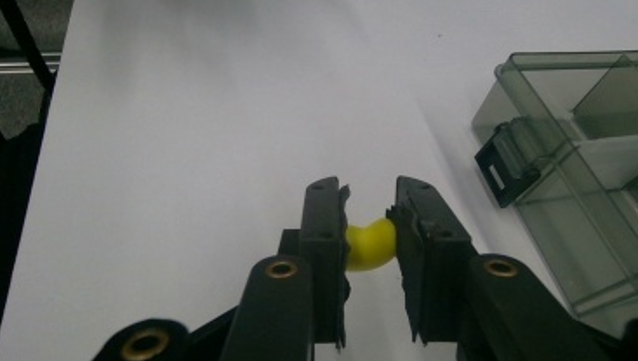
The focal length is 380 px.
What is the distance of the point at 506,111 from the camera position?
0.156 meters

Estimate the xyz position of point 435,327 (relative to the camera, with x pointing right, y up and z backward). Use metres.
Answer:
(0.023, -0.029, -0.074)

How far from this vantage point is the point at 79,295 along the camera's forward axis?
0.125 m

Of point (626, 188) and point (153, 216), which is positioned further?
point (626, 188)

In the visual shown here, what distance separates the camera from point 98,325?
0.120 m

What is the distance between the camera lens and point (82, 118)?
167 millimetres

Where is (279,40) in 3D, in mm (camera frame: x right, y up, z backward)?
(-22, 78, -212)

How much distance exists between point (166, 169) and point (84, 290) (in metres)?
0.053

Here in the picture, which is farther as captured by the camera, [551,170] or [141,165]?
[141,165]

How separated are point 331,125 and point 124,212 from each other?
9.4cm

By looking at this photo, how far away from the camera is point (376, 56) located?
21.4 cm

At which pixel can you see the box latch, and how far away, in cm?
[508,162], 14.7 cm

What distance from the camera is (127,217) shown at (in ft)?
0.468

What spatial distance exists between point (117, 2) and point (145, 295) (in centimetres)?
17.3

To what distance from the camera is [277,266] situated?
0.230 ft

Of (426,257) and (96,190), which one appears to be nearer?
(426,257)

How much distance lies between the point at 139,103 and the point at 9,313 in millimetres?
95

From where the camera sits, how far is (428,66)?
0.214 m
